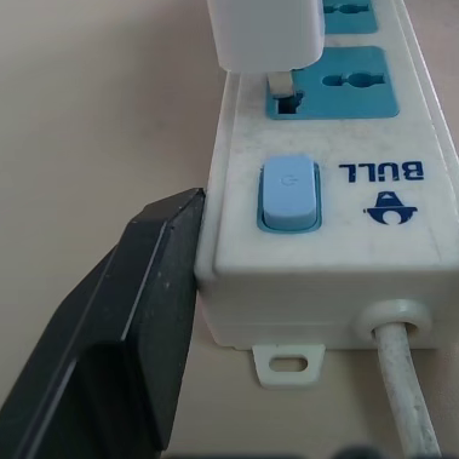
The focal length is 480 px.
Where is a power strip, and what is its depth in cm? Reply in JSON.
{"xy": [388, 247], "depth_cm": 9.1}
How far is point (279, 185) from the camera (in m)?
0.099
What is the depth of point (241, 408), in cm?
10.3
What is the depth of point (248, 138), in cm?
11.6
